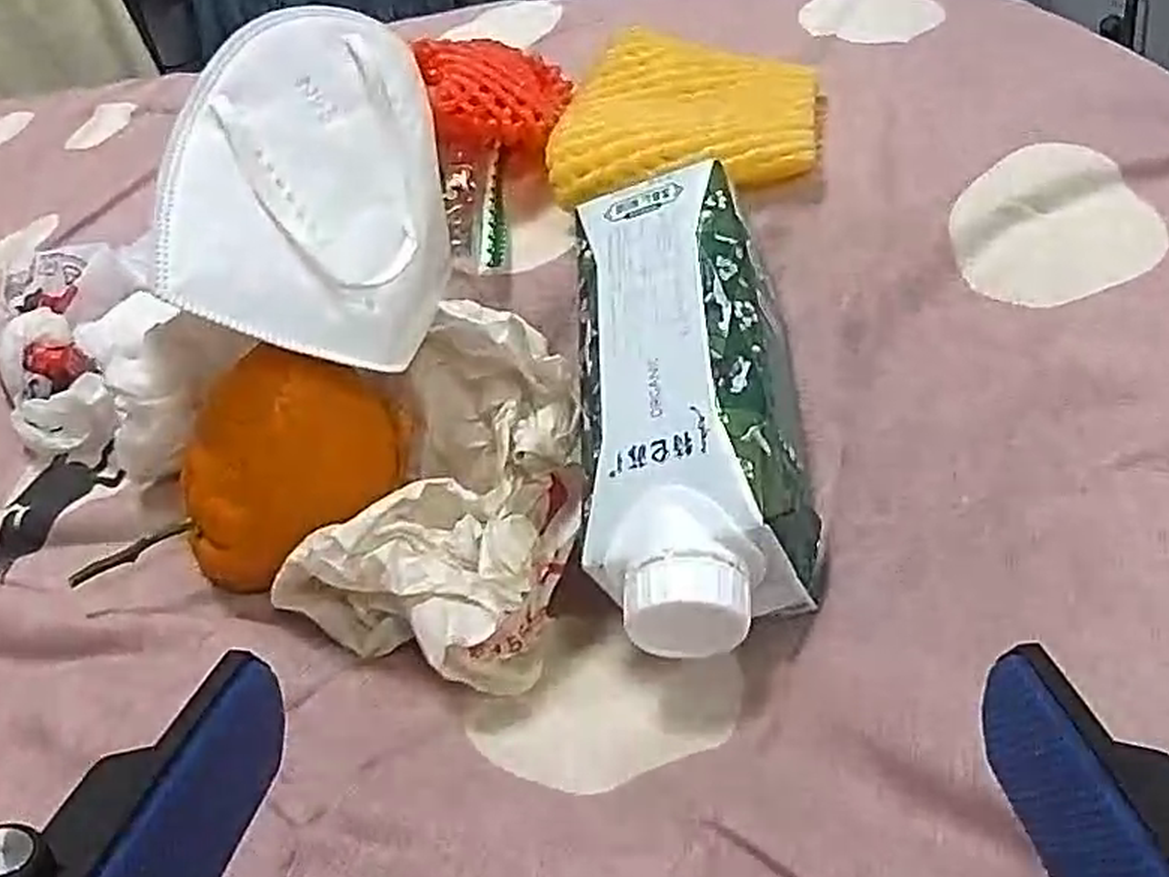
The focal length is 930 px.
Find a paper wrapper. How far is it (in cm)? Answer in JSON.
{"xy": [454, 567], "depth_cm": 21.0}
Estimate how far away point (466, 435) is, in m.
0.24
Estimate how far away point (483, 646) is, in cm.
20.7
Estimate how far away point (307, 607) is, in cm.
21.4
